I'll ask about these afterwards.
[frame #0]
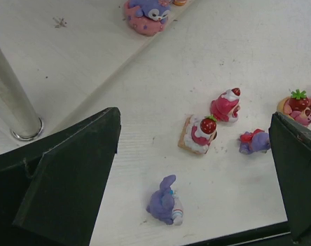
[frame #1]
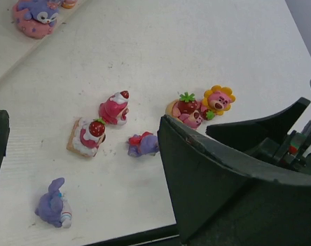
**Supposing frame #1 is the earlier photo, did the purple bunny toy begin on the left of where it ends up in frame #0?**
Yes

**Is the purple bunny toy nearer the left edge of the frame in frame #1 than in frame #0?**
Yes

